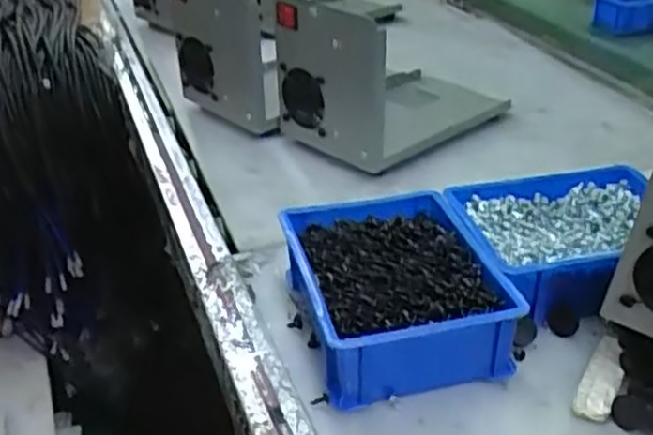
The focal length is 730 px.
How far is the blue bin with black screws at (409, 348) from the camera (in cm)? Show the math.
Edges: (320, 346), (528, 304)
Physical span ≈ 17.0 cm
Span in pixels = √((528 - 320)² + (346 - 304)²) = 212 px
Distance = focal length × physical span / span in pixels = 730 × 17.0 / 212 = 58.5 cm
